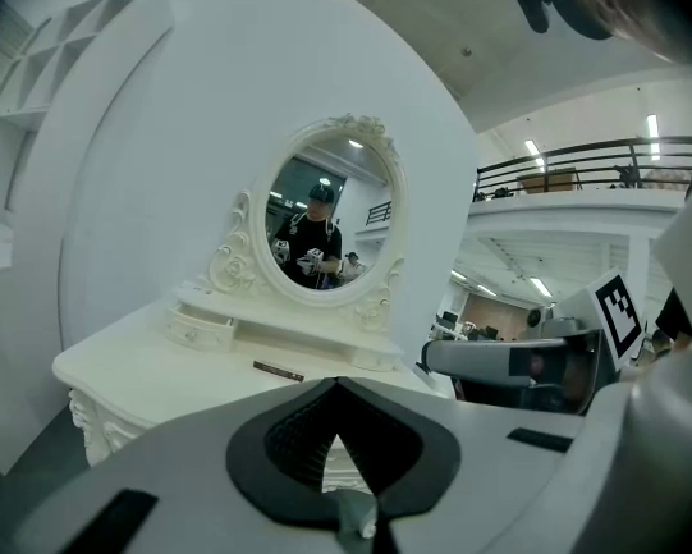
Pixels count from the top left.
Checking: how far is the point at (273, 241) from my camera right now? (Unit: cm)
60.3 centimeters
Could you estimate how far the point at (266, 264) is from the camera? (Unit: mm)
573 millimeters
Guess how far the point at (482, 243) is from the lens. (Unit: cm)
325.4 centimeters
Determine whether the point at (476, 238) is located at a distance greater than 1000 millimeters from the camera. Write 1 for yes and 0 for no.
1
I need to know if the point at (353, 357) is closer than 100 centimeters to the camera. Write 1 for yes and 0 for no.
1
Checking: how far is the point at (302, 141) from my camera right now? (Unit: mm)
552 millimeters
